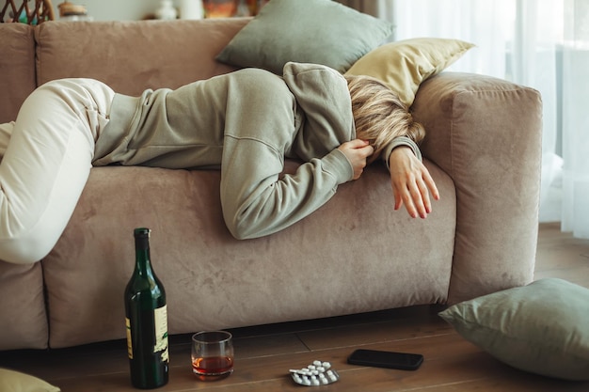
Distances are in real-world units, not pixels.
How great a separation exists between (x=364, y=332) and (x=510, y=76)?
1.70m

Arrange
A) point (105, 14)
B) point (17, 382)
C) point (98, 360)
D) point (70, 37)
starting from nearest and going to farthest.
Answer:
1. point (17, 382)
2. point (98, 360)
3. point (70, 37)
4. point (105, 14)

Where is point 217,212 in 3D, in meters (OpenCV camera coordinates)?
(-0.17, 0.04, 1.57)

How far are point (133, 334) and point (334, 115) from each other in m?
0.67

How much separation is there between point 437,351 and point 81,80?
3.54 ft

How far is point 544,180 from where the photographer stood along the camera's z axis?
2.87 meters

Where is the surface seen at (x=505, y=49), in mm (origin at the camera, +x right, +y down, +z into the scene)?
(915, -636, 2994)

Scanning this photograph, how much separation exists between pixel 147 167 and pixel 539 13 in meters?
1.89

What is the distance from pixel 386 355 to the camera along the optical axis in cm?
155

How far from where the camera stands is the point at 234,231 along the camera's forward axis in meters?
1.52

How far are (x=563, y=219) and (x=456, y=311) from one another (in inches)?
51.3

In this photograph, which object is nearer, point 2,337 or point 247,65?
point 2,337

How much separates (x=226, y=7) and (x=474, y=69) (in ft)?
5.69

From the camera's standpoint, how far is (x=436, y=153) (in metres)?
1.77

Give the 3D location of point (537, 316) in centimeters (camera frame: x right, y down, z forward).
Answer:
(51, 25, 145)

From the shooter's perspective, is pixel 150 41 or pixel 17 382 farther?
pixel 150 41

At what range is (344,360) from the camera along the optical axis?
1551mm

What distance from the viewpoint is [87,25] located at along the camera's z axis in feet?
7.30

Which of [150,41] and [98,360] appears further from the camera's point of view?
[150,41]

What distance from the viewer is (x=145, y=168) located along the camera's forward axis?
5.41 ft

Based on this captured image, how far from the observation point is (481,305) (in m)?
1.54

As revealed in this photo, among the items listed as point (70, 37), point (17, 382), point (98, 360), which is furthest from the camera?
point (70, 37)

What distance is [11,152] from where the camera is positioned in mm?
1453
